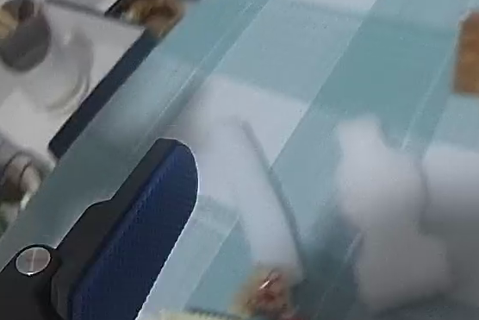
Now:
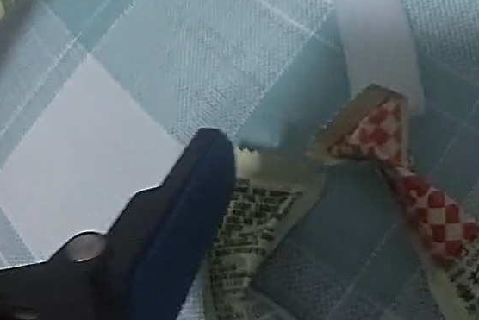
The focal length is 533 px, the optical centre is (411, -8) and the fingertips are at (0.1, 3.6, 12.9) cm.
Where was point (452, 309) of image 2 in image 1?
out of view
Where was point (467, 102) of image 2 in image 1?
[334, 268]
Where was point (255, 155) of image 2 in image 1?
[198, 315]
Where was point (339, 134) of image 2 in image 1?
[248, 297]
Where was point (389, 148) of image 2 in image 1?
[277, 303]
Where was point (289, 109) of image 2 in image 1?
[218, 283]
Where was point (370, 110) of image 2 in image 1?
[261, 280]
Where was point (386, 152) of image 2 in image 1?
[275, 306]
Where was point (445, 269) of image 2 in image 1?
out of view
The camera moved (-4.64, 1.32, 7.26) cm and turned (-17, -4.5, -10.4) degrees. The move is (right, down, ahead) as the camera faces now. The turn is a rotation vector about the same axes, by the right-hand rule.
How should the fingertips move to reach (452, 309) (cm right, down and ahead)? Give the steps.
Match in image 1: out of view, so can't triangulate
Estimated depth ≈ 11.5 cm
Right of the camera ≈ 1.0 cm
Down from the camera ≈ 7.9 cm
Offset = (right, down, depth) - fingertips = (1.0, 7.9, 11.5) - (0.1, 3.6, 12.9) = (0.9, 4.3, -1.4) cm
Would closing now pinch that exact spot? no
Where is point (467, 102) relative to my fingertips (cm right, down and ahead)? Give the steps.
Match in image 1: (334, 268)
Lens distortion: too large to triangulate
Estimated depth ≈ 15.3 cm
Right of the camera = (x - centre x) * depth / focal length = (467 - 411) * 15.3 / 533 = 1.6 cm
Down from the camera = (y - centre y) * depth / focal length = (102 - (-8)) * 15.3 / 533 = 3.2 cm
Offset = (right, down, depth) - fingertips = (1.6, 3.2, 15.3) - (0.1, 3.6, 12.9) = (1.5, -0.4, 2.4) cm
Would closing now pinch that exact spot? no
